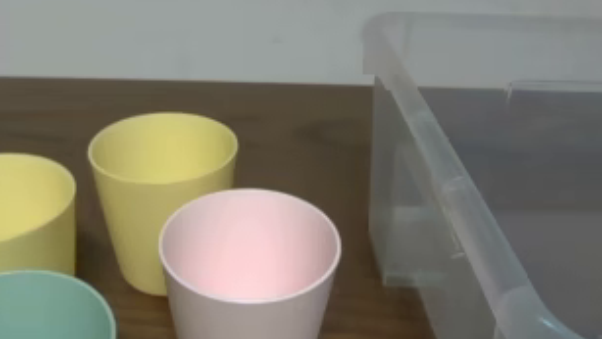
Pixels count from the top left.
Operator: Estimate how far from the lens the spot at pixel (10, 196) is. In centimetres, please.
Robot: Close to 31.5 cm.
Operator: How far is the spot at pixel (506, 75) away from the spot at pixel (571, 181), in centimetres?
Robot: roughly 9.5 cm
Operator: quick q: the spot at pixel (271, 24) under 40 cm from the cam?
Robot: no
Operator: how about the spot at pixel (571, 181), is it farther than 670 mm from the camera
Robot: no
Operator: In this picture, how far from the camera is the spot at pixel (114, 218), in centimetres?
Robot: It's about 31.8 cm away.
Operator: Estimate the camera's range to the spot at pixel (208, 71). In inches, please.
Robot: Roughly 23.3 in from the viewpoint.
